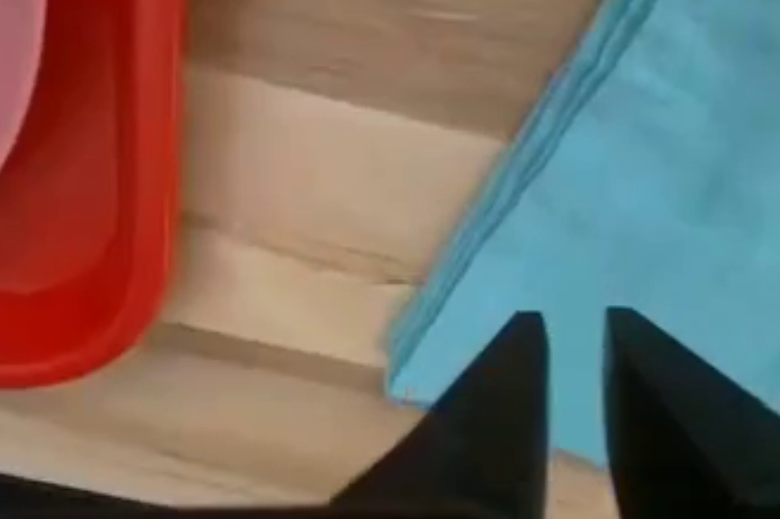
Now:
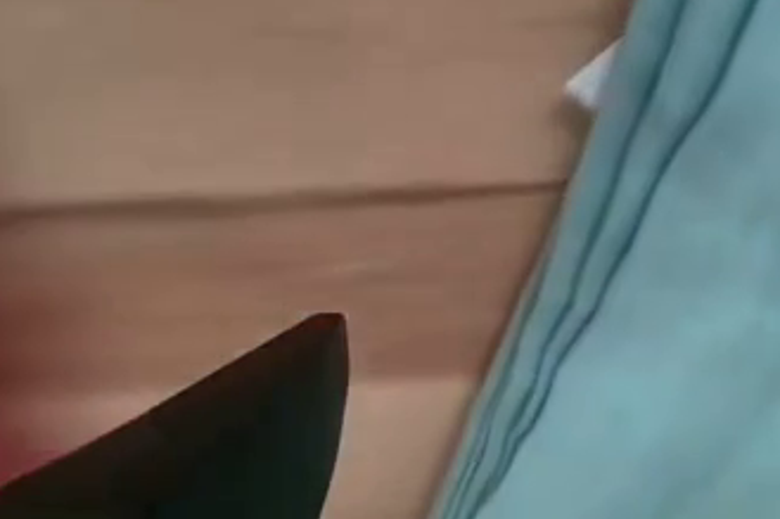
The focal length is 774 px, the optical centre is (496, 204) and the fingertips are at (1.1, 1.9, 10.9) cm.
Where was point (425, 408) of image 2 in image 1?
[468, 155]
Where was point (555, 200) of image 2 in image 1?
[597, 0]
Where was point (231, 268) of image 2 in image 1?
out of view
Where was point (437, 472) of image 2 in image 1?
[453, 224]
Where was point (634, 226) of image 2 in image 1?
[647, 9]
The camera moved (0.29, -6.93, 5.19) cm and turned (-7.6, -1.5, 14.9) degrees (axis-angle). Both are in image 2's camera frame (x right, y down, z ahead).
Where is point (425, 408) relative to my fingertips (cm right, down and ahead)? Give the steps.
In image 1: (468, 155)
Lens distortion: small
Without the rotation = (468, 155) rotated by (7.6, 1.5, -14.9) degrees = (463, 58)
Shift in y = 58 - 408 = -350 px
Pixels from centre = 58 - 204 = -146 px
Depth = (focal length * move down - pixels from centre * move ahead) / shift = (774 * (-6.93) - (-146) * 5.19) / (-350) = (-5363.82 - (-757.74)) / (-350) = -4606.08 / (-350) = 13.2 cm
Right of the camera = (x - centre x) * depth / focal length = (425 - 496) * 13.2 / 774 = -1.2 cm
Down from the camera = (y - centre y) * depth / focal length = (408 - 204) * 13.2 / 774 = 3.5 cm
From the fingertips = (right, down, depth) - fingertips = (-1.2, 3.5, 13.2) - (1.1, 1.9, 10.9) = (-2.3, 1.6, 2.3) cm
Between the fingers? no
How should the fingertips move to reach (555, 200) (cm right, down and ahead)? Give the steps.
In image 1: (597, 0)
Lens distortion: small
Without the rotation = (597, 0) rotated by (7.6, 1.5, -14.9) degrees = (550, -137)
Shift in y = -137 - 200 = -337 px
Pixels from centre = -137 - 204 = -341 px
Depth = (focal length * move down - pixels from centre * move ahead) / shift = (774 * (-6.93) - (-341) * 5.19) / (-337) = (-5363.82 - (-1769.79)) / (-337) = -3594.03 / (-337) = 10.7 cm
Right of the camera = (x - centre x) * depth / focal length = (555 - 496) * 10.7 / 774 = 0.8 cm
Down from the camera = (y - centre y) * depth / focal length = (200 - 204) * 10.7 / 774 = -0.1 cm
From the fingertips = (right, down, depth) - fingertips = (0.8, -0.1, 10.7) - (1.1, 1.9, 10.9) = (-0.3, -2.0, -0.2) cm
Between the fingers? no
